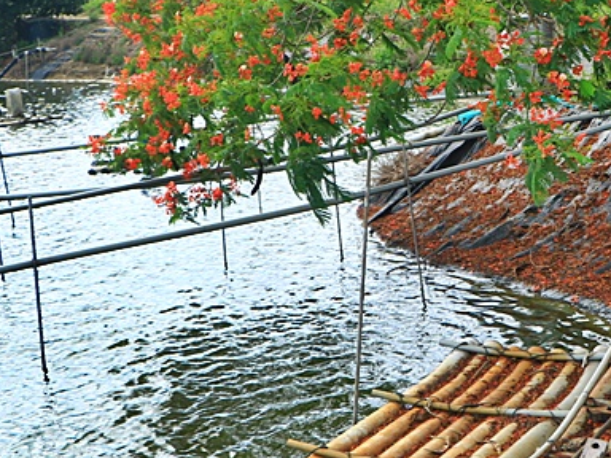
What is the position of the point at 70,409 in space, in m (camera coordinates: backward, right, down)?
(-11.31, -2.06, 1.61)

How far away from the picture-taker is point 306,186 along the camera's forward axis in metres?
9.83

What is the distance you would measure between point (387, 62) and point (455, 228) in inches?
275

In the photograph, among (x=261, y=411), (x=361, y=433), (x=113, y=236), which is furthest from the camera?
(x=113, y=236)

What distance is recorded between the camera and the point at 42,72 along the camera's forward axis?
164 feet

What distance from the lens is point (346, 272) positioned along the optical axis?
15531 mm

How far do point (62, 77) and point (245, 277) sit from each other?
35039 millimetres

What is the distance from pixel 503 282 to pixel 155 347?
4.09 meters

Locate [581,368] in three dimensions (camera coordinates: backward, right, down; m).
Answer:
(-9.69, 2.24, 1.14)

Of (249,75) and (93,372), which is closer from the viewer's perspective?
(249,75)

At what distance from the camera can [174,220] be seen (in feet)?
38.7

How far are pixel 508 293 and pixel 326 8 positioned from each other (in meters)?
5.54

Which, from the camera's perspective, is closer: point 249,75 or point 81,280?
point 249,75

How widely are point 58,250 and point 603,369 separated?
35.3 ft

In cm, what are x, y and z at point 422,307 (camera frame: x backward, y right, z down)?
(-1336, 129, 87)

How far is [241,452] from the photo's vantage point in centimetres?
980

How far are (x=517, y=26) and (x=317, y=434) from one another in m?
3.66

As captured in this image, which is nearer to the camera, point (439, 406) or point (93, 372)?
point (439, 406)

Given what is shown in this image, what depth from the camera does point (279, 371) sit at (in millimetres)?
11716

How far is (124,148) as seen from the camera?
11.2 m

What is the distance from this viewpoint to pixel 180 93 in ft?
33.1

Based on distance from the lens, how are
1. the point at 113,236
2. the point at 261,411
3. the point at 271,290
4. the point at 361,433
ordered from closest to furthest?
the point at 361,433 < the point at 261,411 < the point at 271,290 < the point at 113,236

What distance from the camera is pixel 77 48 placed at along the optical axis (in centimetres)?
5059
